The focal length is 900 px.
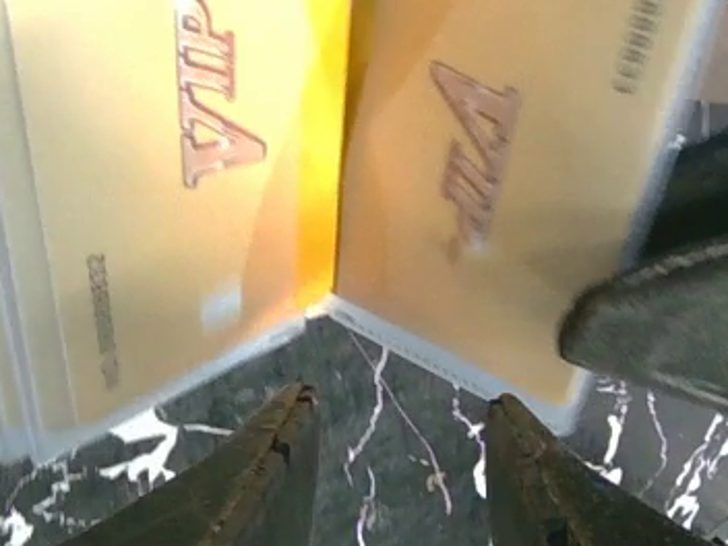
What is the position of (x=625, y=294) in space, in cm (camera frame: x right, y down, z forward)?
(3.7, 0.3, 12.3)

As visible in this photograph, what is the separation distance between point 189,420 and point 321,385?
3.3 cm

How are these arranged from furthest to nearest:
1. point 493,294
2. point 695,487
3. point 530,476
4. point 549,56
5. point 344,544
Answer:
point 695,487
point 344,544
point 493,294
point 549,56
point 530,476

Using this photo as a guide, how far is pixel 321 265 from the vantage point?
0.532 ft

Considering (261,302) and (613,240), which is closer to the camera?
(613,240)

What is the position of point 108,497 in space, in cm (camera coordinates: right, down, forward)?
(-5.1, 4.6, 18.2)

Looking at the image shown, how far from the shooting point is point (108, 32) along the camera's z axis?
0.113 metres

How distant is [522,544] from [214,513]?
0.109 feet

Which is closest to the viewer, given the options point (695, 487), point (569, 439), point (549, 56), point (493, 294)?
point (549, 56)

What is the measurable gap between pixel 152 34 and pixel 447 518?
0.192 meters

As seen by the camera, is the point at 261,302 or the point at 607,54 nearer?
the point at 607,54

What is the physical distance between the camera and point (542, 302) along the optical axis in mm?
138

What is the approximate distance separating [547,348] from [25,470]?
0.323 feet

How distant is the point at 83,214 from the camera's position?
0.122 m

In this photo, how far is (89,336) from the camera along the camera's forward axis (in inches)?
5.17

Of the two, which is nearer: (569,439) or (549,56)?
(549,56)

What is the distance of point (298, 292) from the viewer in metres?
0.161

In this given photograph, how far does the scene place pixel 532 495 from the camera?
3.76 inches

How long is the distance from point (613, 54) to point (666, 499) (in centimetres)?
30.1

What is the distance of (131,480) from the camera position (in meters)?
0.184

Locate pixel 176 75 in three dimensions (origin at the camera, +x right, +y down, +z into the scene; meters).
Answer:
(-0.025, -0.026, 0.122)

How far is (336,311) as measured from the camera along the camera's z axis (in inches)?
6.64

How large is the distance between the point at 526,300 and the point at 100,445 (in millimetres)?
89
